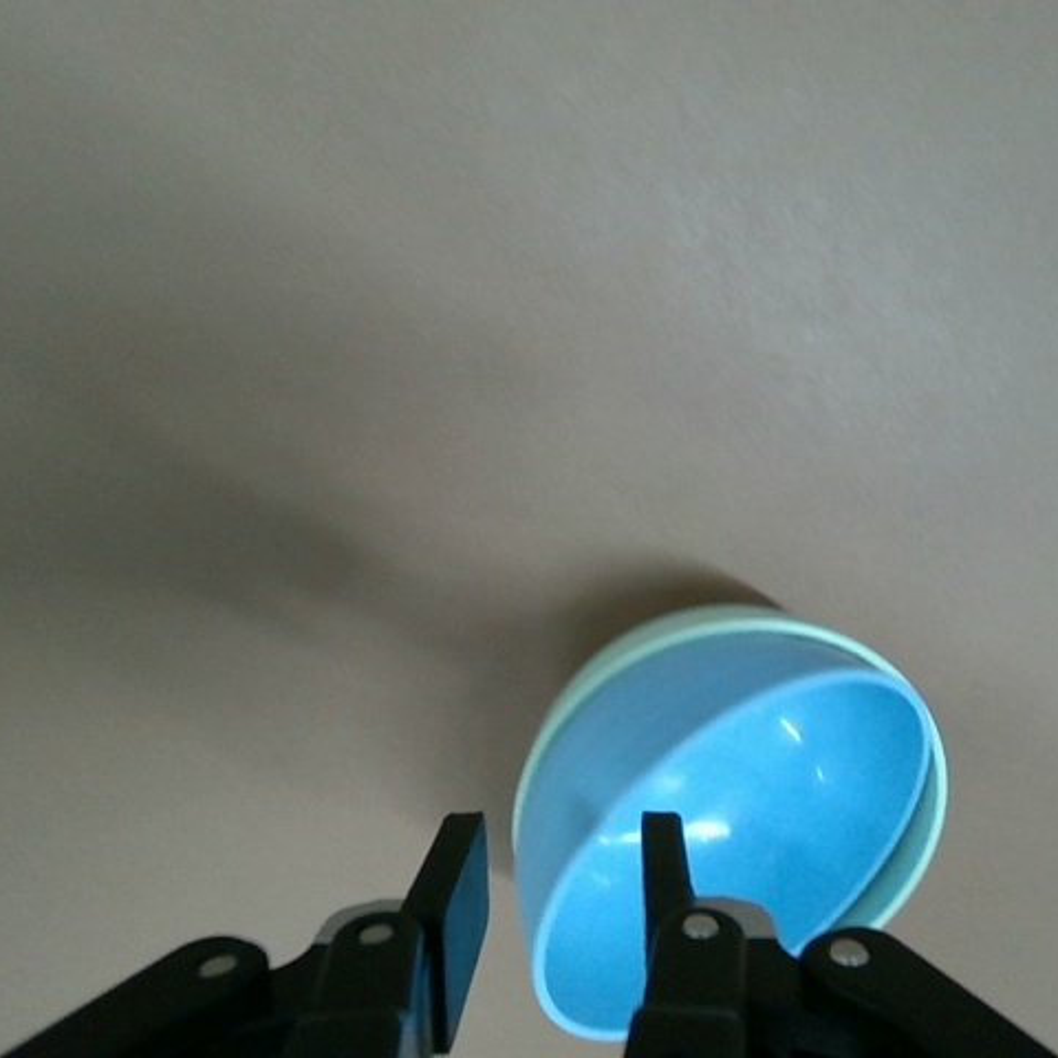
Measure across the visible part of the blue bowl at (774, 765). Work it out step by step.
Physical size ≈ 11.9 cm
Opposite edges: (516, 883), (919, 703)
Size in pixels = √((919 − 516)² + (883 − 703)²) = 441 px
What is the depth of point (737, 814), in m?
0.282
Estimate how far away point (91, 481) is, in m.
0.256
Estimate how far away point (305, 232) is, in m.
0.243
